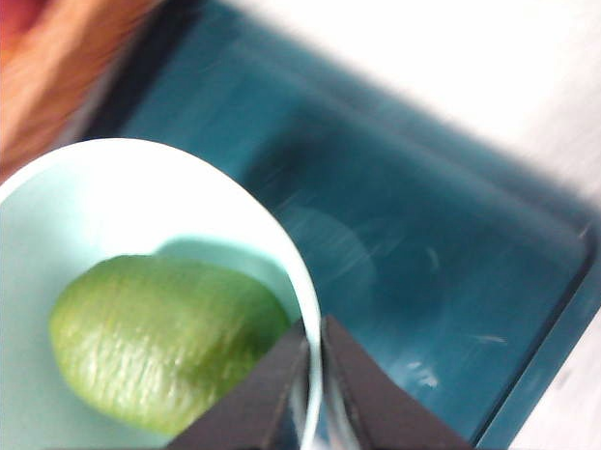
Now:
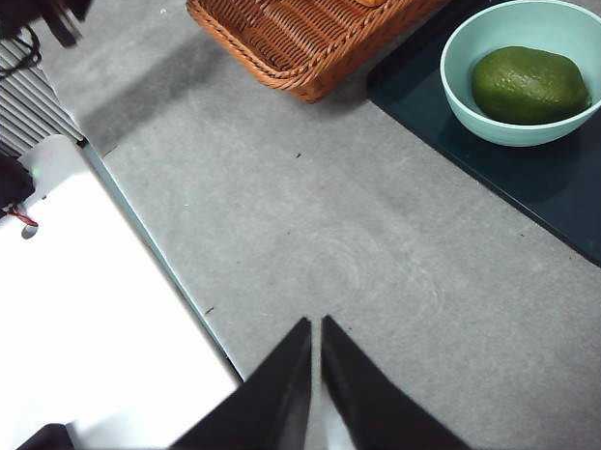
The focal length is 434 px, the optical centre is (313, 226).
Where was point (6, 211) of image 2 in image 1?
out of view
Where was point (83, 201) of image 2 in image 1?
out of view
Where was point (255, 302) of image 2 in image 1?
out of view
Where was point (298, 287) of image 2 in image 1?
out of view
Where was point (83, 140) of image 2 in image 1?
out of view
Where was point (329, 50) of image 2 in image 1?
out of view
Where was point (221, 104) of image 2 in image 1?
out of view
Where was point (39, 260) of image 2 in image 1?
out of view
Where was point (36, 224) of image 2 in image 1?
out of view
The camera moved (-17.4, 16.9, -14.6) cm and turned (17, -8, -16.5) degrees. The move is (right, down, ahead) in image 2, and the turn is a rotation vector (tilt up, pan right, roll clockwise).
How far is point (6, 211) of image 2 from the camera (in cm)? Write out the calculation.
Same point in image 1: out of view, so can't triangulate
Depth ≈ 45.2 cm
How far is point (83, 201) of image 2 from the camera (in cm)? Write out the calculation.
Same point in image 1: out of view, so can't triangulate
Depth ≈ 44.2 cm
